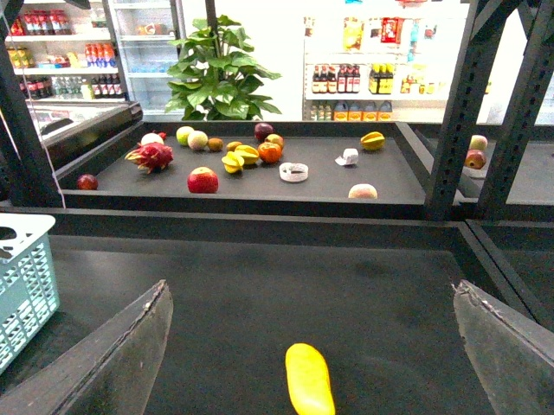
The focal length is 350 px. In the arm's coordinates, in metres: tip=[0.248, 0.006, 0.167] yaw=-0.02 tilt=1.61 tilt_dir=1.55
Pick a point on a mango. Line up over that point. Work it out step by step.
Mango: at (309, 379)
Going straight down, the gripper lands: below the image
Error right in the image ~ 0.025 m
Error up in the image ~ 0.243 m
Image right, in the arm's axes = (cos(yaw), sin(yaw)) = (cos(-0.02), sin(-0.02)) = (1.000, -0.020)
Image up, in the arm's axes = (-sin(yaw), cos(yaw)) = (0.020, 1.000)
Move = error right * image right + error up * image up = 0.025 * (1.000, -0.020) + 0.243 * (0.020, 1.000) = (0.030, 0.242) m
Goal = tip + move = (0.248, 0.006) + (0.030, 0.242) = (0.278, 0.248) m
Length of the move = sqrt(0.030**2 + 0.242**2) = 0.244 m
Lined up to begin with (within 0.02 m)? 0.244 >= 0.02, so no
